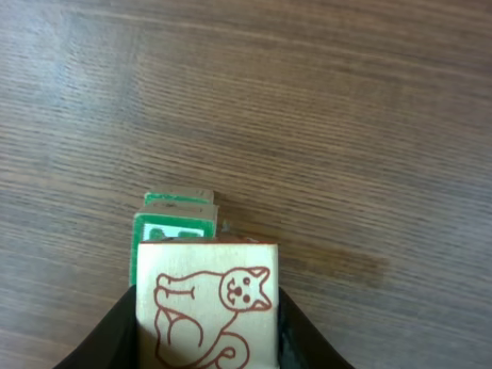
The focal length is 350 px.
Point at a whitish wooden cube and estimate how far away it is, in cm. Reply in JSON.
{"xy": [207, 282], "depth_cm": 7.9}
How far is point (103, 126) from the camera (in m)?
0.19
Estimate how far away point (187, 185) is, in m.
0.19
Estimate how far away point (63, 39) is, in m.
0.18
